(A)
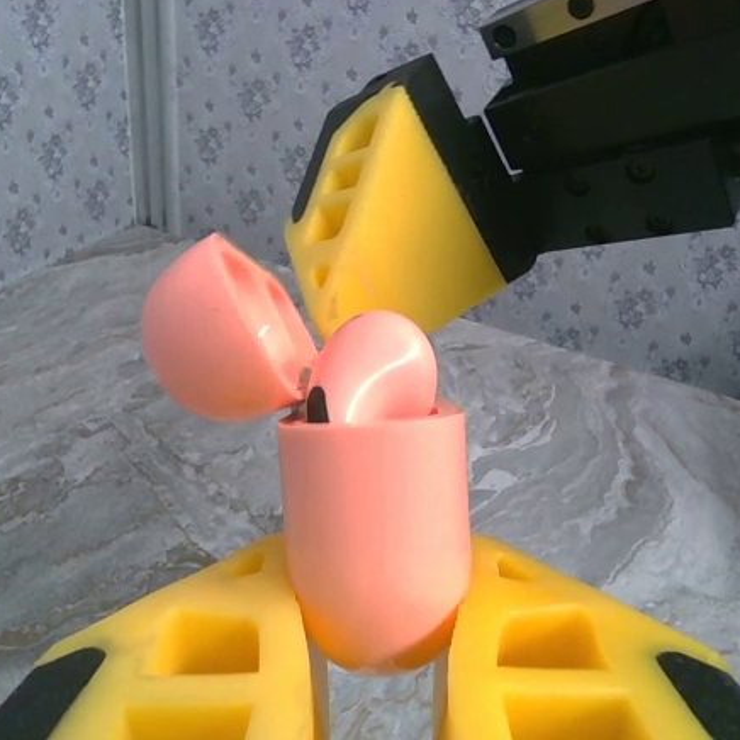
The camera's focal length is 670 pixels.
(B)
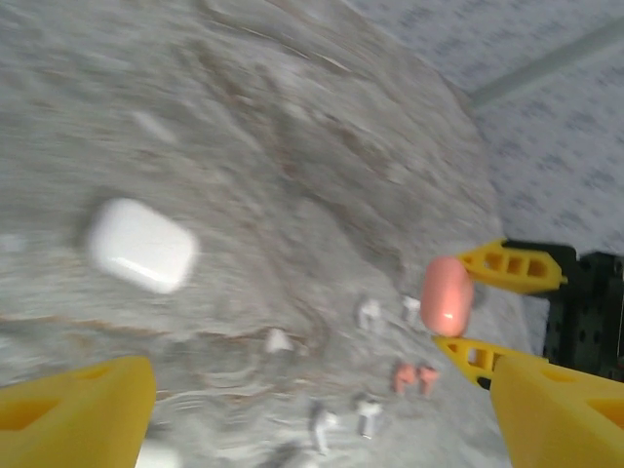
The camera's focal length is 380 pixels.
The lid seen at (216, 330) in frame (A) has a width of 17 millimeters.
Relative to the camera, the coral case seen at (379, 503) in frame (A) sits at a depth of 66 millimeters.
